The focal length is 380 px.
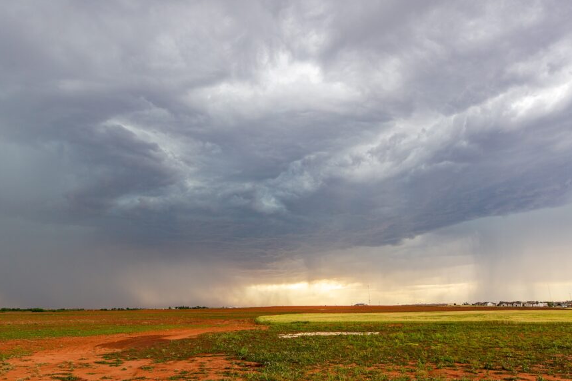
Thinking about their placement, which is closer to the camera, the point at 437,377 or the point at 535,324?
the point at 437,377

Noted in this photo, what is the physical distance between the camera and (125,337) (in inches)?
1969

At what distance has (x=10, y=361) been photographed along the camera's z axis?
31609 mm

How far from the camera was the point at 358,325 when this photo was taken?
64.4 meters

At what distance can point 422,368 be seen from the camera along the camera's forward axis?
26606 mm

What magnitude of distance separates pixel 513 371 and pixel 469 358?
5549 mm

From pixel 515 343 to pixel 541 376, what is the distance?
17.5 meters

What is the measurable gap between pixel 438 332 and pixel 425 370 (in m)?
27.9

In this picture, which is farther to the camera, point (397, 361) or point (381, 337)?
point (381, 337)

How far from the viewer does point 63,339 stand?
48238 millimetres

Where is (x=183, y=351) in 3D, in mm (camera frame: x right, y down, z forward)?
(-10174, 15878, 37276)

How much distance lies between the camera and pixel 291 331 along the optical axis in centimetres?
5549

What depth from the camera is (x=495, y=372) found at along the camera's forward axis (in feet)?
82.3

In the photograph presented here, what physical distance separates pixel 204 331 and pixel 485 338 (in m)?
39.2

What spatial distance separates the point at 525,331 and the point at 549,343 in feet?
47.0

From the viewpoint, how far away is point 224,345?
1597 inches

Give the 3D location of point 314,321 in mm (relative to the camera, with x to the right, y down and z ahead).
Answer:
(5517, 26107, 75495)

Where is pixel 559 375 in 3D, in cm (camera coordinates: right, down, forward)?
(1680, 1146, 2404)

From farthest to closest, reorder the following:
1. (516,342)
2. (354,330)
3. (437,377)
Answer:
(354,330) → (516,342) → (437,377)

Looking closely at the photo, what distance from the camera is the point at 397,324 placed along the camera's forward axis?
66161 mm

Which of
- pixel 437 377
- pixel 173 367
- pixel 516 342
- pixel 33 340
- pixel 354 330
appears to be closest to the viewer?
pixel 437 377

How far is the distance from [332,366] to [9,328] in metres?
68.8

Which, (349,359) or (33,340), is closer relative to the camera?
(349,359)
